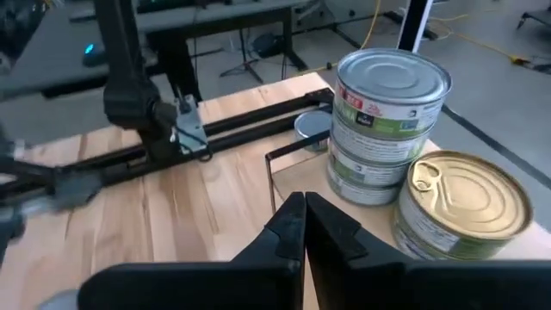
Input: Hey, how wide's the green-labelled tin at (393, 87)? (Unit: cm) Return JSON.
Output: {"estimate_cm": 7.7}
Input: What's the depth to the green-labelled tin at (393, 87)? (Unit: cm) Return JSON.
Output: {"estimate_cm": 20.5}
